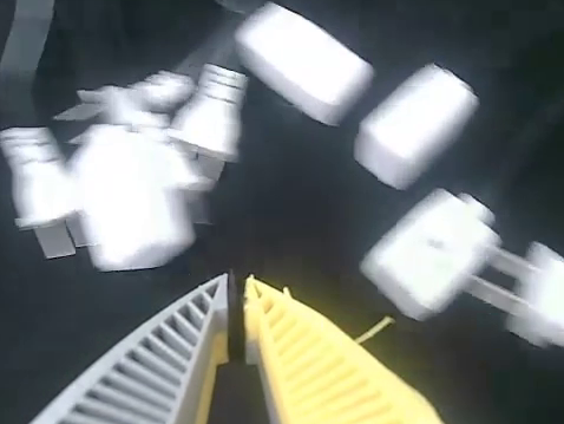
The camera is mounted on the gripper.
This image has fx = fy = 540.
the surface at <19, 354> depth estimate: 201 millimetres
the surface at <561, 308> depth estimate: 135 millimetres
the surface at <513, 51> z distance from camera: 277 millimetres
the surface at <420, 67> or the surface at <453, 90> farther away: the surface at <420, 67>
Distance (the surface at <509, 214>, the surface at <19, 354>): 211 millimetres
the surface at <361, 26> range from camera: 272 millimetres
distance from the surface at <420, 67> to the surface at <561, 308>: 164 millimetres
